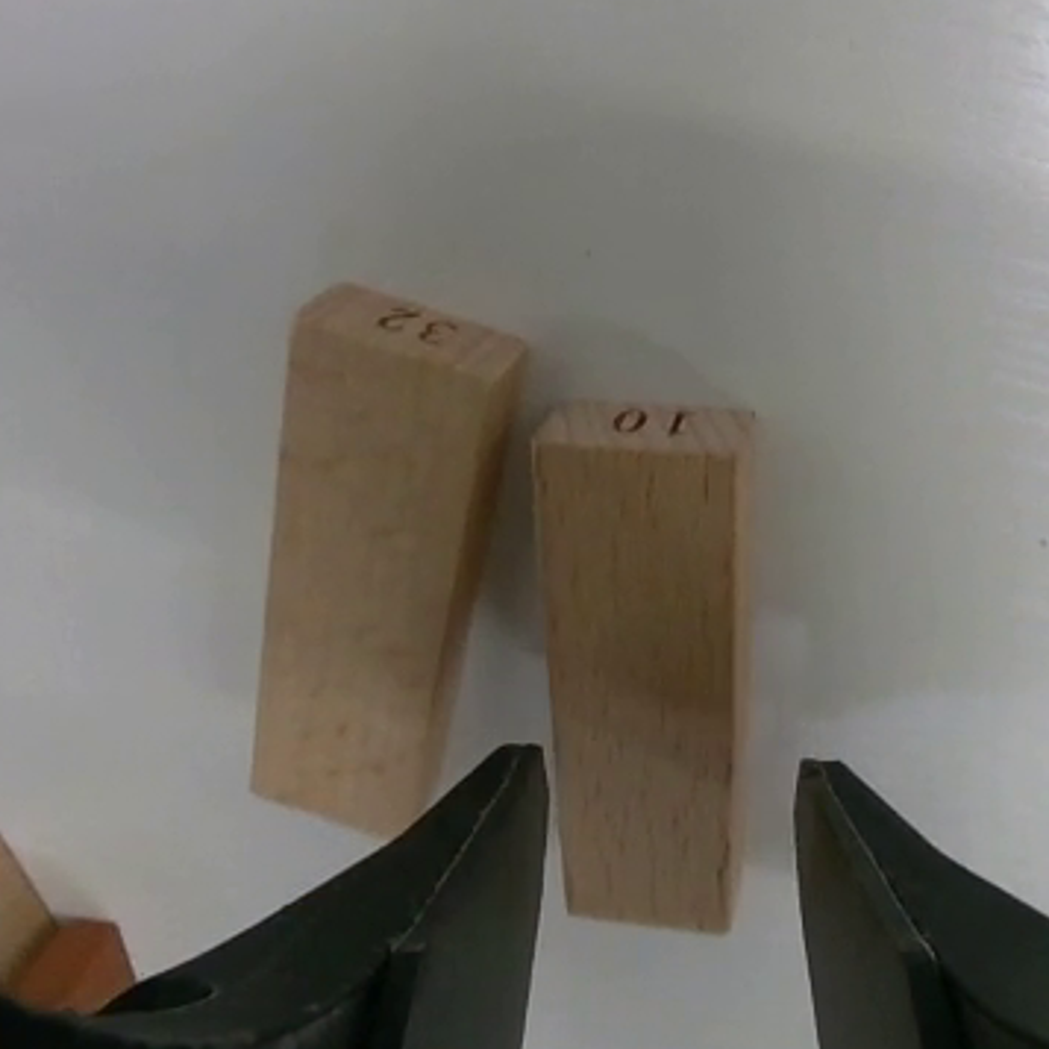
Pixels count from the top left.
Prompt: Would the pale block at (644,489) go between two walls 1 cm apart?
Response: nope

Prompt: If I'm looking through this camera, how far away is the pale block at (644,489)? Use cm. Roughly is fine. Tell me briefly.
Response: Depth: 13 cm.

